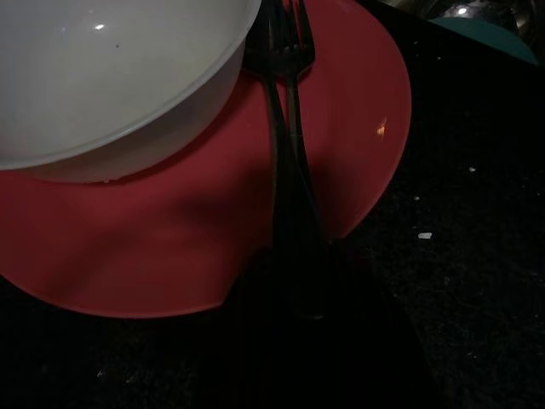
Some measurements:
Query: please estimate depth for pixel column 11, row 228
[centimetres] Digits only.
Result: 13.9
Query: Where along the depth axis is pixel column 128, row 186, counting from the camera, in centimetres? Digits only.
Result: 15.6
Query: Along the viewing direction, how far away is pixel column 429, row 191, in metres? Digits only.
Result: 0.153
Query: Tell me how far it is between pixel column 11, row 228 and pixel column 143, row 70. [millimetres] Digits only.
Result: 97
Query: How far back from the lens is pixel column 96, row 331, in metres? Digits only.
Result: 0.137
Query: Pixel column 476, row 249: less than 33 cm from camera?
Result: Yes.
